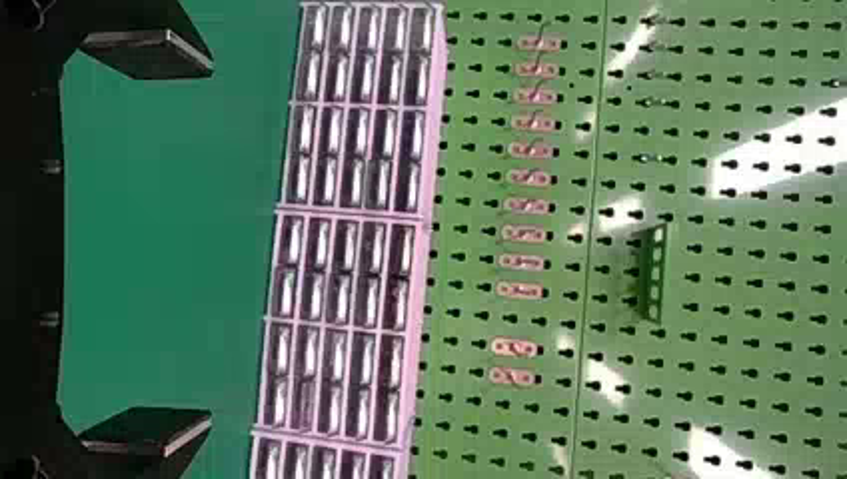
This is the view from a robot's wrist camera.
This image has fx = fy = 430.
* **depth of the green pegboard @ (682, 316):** 72cm
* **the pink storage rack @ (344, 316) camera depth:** 62cm
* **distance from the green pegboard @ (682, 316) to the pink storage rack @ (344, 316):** 56cm
